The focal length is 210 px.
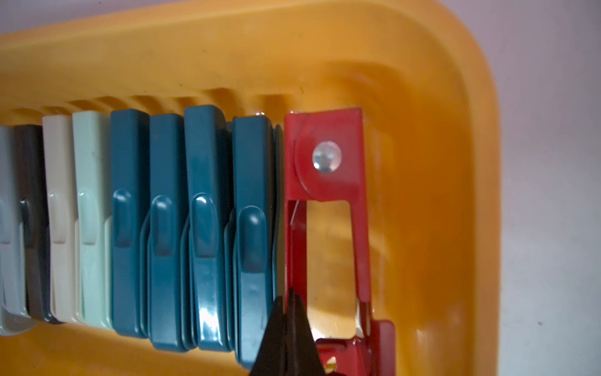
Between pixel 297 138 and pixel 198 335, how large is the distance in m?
0.12

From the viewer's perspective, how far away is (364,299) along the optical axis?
8.9 cm

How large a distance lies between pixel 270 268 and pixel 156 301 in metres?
0.08

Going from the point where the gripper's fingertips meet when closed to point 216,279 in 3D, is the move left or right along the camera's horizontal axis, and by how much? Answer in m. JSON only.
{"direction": "left", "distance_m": 0.045}

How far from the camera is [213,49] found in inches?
3.94

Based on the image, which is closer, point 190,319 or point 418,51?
point 418,51

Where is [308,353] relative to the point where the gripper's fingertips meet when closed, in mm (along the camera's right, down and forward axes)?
(4, -3, -31)

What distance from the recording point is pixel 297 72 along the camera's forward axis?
114 millimetres

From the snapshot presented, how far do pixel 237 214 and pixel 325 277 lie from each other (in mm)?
75

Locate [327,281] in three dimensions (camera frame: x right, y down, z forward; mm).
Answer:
(24, 61, 147)

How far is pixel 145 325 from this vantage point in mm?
136

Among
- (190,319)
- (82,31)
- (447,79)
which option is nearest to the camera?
(447,79)

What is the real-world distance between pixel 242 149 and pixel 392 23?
8.7 cm

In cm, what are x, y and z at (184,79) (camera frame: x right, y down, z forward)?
(-6.5, -6.0, 12.6)

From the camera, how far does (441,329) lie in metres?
0.09

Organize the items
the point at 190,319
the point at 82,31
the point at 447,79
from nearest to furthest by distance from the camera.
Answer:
1. the point at 447,79
2. the point at 82,31
3. the point at 190,319

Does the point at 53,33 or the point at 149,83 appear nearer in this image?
the point at 53,33

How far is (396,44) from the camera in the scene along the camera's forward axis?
80 millimetres

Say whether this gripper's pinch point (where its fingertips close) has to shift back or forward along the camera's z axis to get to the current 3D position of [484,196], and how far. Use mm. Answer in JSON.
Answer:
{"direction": "back", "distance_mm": 32}

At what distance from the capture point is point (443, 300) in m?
0.08

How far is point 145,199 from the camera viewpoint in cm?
13.7

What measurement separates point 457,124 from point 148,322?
0.19m

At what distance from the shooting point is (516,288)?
12.5cm

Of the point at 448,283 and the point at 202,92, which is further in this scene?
the point at 202,92

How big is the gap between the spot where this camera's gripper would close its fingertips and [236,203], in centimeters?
6.1

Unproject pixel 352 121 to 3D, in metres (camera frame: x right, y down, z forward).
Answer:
(0.024, -0.025, 0.084)
